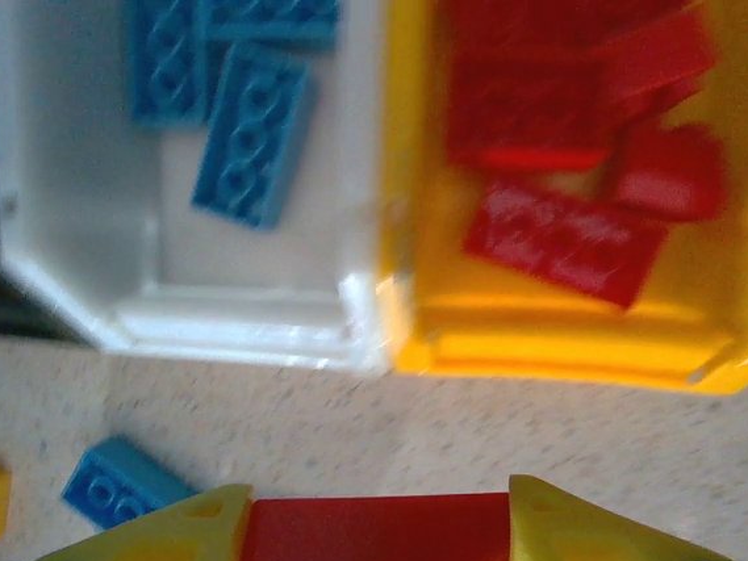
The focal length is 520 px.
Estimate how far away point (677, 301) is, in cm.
18.5
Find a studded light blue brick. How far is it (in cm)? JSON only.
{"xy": [168, 59], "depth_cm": 19.7}
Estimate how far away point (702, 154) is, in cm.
16.6
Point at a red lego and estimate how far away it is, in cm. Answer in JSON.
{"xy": [592, 248], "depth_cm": 18.0}
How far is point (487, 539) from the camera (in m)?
0.079
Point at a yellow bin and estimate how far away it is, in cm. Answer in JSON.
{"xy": [705, 327], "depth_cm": 16.6}
